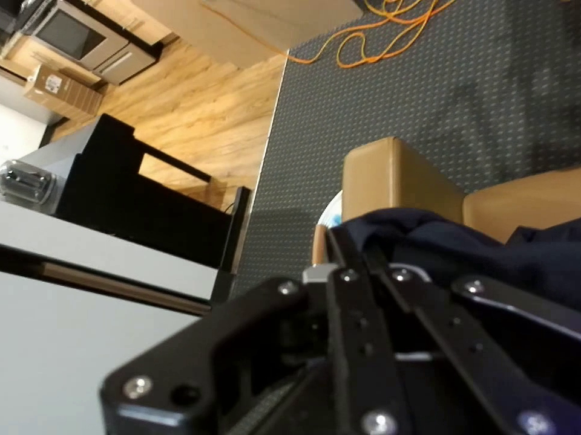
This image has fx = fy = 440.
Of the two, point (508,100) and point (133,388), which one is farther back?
The more distant is point (508,100).
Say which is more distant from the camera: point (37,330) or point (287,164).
Point (287,164).
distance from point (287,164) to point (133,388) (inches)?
About 61.1 inches apart.
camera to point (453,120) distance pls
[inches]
The camera is 47.1 inches from point (453,120).
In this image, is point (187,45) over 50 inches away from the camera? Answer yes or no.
Yes
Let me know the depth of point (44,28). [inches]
The camera is 96.6 inches from point (44,28).
